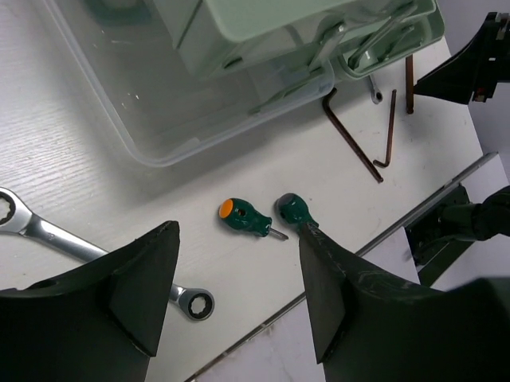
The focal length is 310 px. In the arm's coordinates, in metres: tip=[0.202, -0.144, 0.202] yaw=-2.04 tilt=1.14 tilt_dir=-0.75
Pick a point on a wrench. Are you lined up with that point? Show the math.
Wrench: pixel (20, 220)
Spot straight below the gripper: (148, 239)
Gap right in the image: about -0.107 m
Gap up in the image: about 0.013 m
Image right, in the arm's axes = (cos(yaw), sin(yaw)) = (cos(-2.04), sin(-2.04)) = (-0.452, -0.892)
Image up, in the arm's axes = (-sin(yaw), cos(yaw)) = (0.892, -0.452)
Move = gap right * image right + gap up * image up = -0.107 * (-0.452, -0.892) + 0.013 * (0.892, -0.452) = (0.060, 0.090) m
New position = tip + move = (0.202, -0.144) + (0.060, 0.090) = (0.262, -0.054) m
Distance to move = sqrt(0.060^2 + 0.090^2) = 0.108 m
Lined up (within 0.02 m)? 0.108 >= 0.02, so no
